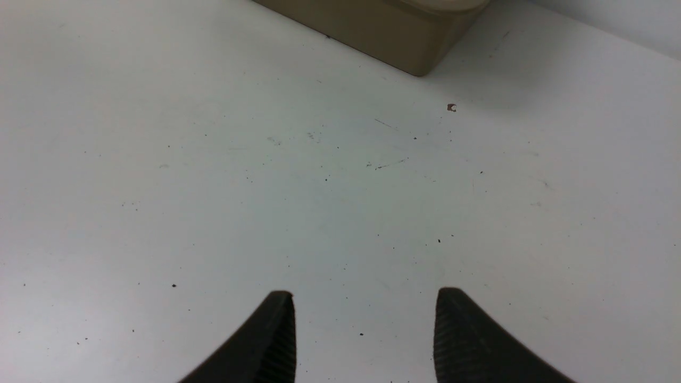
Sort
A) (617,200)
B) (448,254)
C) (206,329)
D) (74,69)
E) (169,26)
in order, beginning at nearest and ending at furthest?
1. (206,329)
2. (448,254)
3. (617,200)
4. (74,69)
5. (169,26)

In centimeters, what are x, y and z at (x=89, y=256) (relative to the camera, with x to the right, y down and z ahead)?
(-16.6, 3.6, 30.7)

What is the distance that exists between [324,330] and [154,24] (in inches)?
13.14

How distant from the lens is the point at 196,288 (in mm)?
301

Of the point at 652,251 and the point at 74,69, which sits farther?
the point at 74,69

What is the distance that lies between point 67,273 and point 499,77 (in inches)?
15.02

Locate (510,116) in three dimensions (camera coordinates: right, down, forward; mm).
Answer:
(138, -73, 420)

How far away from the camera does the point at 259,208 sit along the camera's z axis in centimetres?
34.0

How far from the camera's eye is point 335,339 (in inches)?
11.42

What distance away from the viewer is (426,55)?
408 millimetres

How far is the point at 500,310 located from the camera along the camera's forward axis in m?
0.311

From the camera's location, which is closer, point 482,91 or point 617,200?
point 617,200

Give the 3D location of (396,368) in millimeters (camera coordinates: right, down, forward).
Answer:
(27, 99, 283)

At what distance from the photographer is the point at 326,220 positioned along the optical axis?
0.339m

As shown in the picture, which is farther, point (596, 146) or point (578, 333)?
point (596, 146)

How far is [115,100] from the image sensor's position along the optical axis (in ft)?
1.275

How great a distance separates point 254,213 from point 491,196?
0.177 meters

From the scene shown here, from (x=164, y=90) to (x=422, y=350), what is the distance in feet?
0.951

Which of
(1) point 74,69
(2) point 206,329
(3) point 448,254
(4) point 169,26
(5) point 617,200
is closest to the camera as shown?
(2) point 206,329

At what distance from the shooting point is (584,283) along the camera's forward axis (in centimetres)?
32.9

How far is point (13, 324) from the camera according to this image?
0.911 ft

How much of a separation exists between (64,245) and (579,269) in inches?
13.49

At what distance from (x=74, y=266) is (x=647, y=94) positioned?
496mm
